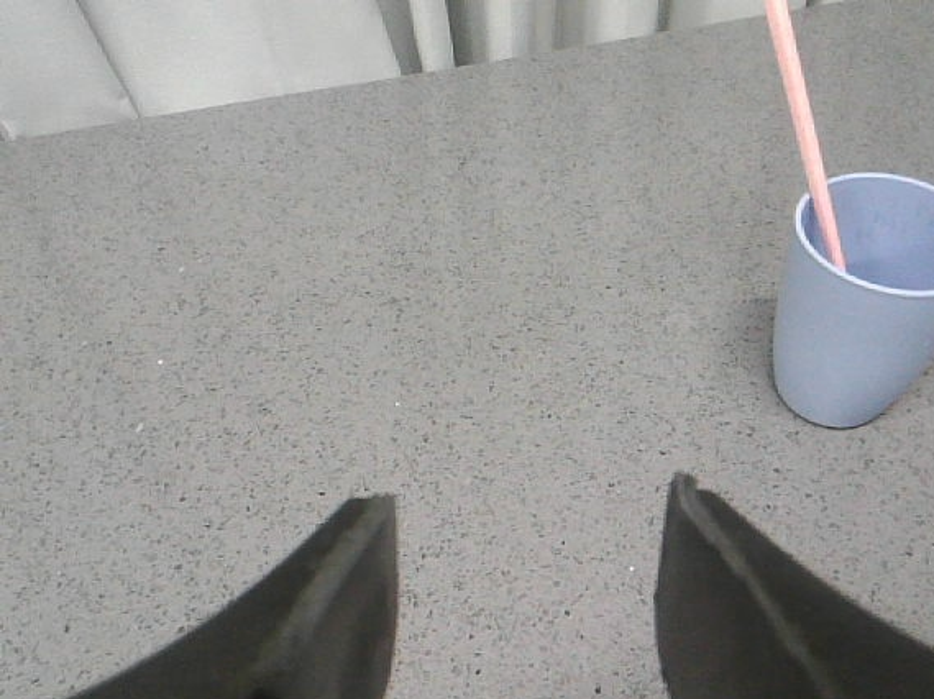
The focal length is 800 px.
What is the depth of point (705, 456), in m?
0.388
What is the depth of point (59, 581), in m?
0.355
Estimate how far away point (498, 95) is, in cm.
61.0
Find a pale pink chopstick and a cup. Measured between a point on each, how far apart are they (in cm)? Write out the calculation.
Pale pink chopstick: pixel (785, 31), depth ≈ 31.4 cm
Cup: pixel (859, 332), depth ≈ 33.2 cm
Offset in the image plane ≈ 12.1 cm
Depth offset = 33.2 - 31.4 = 1.8 cm
Straight-line distance = √(offset in the image plane² + depth offset²) = √(12.1² + 1.8²) = 12.2 cm
